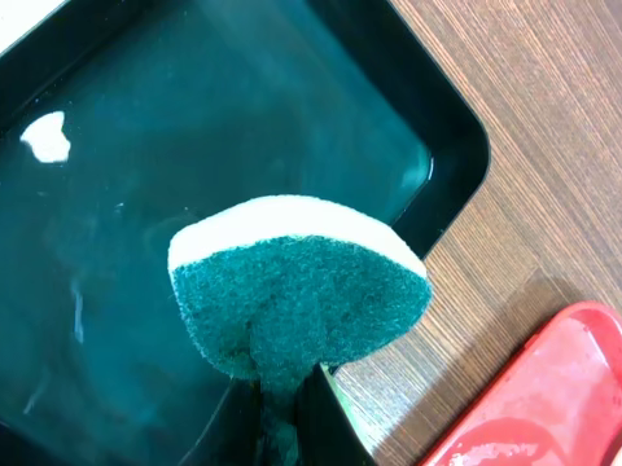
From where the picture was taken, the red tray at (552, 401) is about 30.8 centimeters away.
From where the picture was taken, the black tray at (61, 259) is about 18.6 centimeters away.
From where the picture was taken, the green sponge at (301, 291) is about 7.0 centimeters away.
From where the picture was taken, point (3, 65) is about 14.7 centimeters away.
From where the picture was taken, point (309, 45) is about 23.1 centimeters away.
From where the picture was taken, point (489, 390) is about 28.3 centimeters away.
